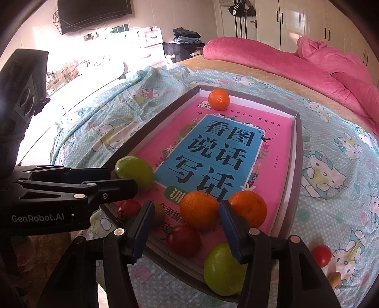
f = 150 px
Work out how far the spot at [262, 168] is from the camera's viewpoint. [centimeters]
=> 17.5 centimeters
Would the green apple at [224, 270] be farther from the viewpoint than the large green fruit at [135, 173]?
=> no
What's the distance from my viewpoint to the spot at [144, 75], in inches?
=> 18.2 inches
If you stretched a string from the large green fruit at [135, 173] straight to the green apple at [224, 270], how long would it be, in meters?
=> 0.131 meters
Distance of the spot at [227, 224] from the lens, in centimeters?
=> 9.4 centimeters
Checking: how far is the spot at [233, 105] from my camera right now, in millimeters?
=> 273 millimeters
